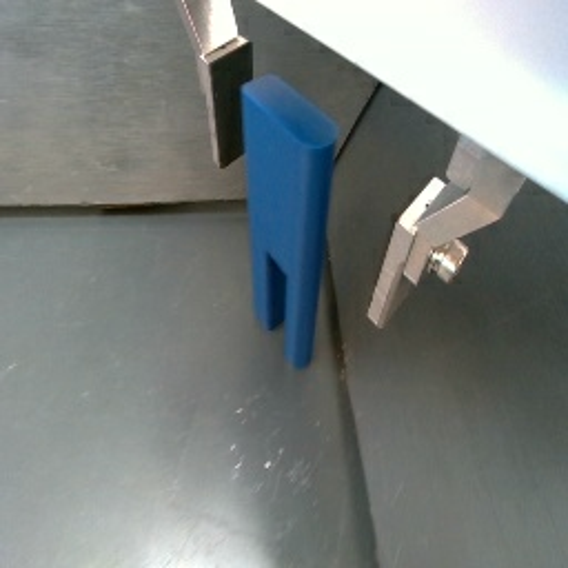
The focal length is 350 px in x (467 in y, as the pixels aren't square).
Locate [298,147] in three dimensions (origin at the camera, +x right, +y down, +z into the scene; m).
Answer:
(0.007, -0.033, 0.109)

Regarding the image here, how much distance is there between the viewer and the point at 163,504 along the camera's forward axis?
14.9cm

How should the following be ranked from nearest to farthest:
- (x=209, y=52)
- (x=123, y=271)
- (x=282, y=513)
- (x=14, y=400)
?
(x=209, y=52) → (x=282, y=513) → (x=14, y=400) → (x=123, y=271)

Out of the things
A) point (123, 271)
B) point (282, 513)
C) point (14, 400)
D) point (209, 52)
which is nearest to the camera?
point (209, 52)

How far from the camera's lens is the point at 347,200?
0.215 meters

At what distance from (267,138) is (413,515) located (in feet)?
0.380

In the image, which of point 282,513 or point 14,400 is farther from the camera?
point 14,400

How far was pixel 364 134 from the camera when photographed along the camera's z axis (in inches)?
8.83

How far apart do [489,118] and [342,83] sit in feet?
0.580

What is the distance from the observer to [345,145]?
237 mm

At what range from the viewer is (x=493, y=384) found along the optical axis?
12.3 cm

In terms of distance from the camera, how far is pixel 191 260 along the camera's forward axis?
8.65 inches

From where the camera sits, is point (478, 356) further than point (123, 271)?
No

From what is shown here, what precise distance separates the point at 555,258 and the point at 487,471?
0.062 m

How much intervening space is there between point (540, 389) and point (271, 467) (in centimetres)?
10.6

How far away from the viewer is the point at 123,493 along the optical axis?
15.1cm

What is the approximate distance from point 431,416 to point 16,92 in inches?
10.89

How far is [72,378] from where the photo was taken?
178mm

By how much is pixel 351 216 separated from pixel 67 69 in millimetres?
194

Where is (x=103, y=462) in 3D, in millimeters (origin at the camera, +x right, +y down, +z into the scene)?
(-79, 60, 157)

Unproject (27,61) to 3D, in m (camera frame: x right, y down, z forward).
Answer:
(-0.159, -0.108, 0.219)

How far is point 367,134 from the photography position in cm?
22.3

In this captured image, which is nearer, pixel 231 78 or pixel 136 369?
pixel 231 78
